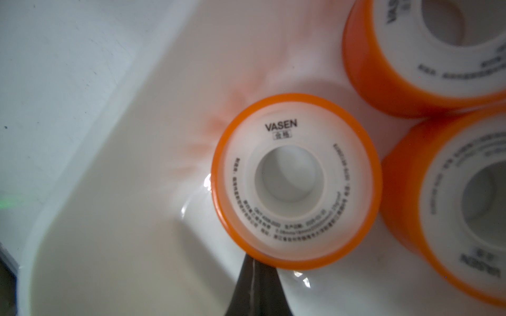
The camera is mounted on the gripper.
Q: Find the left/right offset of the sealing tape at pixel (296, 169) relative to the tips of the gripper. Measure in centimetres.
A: About 2.2 centimetres right.
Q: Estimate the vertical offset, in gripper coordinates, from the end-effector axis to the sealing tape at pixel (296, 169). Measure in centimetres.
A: Go 3.9 centimetres up.
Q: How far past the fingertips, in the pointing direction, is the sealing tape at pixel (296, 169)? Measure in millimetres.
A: 21 millimetres.
